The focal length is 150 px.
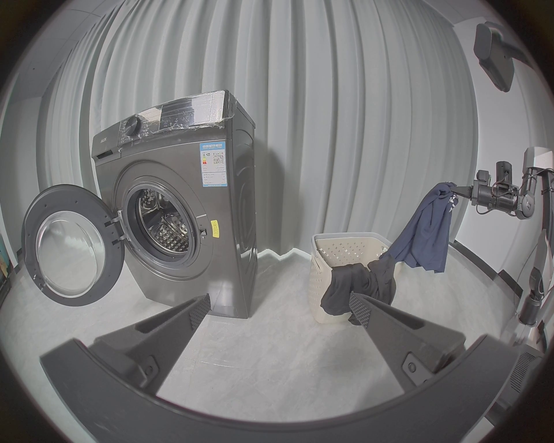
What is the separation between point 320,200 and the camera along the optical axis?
0.889 metres

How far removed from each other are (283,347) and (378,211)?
1.055 m

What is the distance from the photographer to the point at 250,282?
0.659m

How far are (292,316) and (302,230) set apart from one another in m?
0.568

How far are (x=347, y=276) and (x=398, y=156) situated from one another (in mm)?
936

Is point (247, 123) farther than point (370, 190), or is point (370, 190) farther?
point (370, 190)

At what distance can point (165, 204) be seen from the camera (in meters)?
0.698

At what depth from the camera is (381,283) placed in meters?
0.428

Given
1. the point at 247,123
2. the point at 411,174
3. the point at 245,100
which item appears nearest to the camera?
the point at 247,123

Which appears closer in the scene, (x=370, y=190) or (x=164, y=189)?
(x=164, y=189)

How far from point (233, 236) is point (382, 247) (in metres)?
0.674

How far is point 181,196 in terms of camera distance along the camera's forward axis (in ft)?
1.243

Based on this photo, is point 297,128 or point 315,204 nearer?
point 297,128

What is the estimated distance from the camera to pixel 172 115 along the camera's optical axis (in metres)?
0.278

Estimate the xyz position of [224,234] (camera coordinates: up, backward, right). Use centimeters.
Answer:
(-3.9, -41.2, -14.8)

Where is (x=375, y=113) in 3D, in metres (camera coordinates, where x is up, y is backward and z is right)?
(0.666, -0.698, 0.613)

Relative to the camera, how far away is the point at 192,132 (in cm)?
29.9

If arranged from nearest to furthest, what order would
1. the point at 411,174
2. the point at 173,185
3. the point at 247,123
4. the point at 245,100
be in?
the point at 173,185
the point at 247,123
the point at 245,100
the point at 411,174

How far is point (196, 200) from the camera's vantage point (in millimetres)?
379

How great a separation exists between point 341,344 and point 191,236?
720 mm

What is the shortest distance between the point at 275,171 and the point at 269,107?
38.5cm

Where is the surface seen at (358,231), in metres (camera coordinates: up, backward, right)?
(-0.080, -1.010, 0.598)

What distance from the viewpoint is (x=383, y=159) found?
78.7 centimetres
